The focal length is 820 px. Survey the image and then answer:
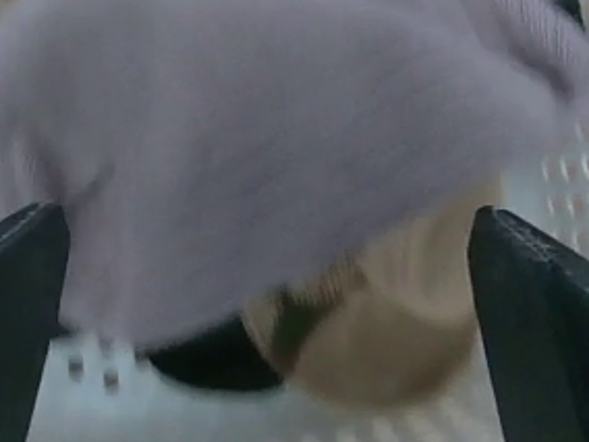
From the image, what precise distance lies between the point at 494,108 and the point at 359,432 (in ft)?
0.345

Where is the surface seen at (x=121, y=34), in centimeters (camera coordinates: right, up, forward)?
(-3.7, 3.9, 16.8)

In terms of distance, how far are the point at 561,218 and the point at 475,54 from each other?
0.075m

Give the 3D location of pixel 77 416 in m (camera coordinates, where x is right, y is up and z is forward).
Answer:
(-0.068, -0.061, 0.261)

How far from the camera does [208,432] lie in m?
0.254

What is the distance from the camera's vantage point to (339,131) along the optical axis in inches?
7.30

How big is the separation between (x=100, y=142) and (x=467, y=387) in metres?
0.141

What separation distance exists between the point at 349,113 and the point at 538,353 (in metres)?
0.082

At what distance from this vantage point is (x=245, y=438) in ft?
0.826

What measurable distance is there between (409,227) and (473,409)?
0.063m

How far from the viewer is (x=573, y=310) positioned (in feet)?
0.350

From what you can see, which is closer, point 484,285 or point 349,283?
point 484,285

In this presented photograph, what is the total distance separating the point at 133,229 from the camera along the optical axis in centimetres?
17.8

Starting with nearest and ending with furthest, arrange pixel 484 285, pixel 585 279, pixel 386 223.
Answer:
pixel 585 279, pixel 484 285, pixel 386 223

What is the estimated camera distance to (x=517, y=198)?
0.260 meters

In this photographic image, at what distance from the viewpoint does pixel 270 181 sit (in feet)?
0.604

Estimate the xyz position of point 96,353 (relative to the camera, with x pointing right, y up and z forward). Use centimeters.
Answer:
(-6.3, -4.2, 26.4)

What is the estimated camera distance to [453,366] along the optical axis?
234 mm

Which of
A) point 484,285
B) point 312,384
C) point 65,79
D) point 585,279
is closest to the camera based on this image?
point 585,279

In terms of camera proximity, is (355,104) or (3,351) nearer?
(3,351)

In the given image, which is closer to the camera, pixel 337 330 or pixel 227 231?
pixel 227 231

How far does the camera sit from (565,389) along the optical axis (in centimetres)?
11.0
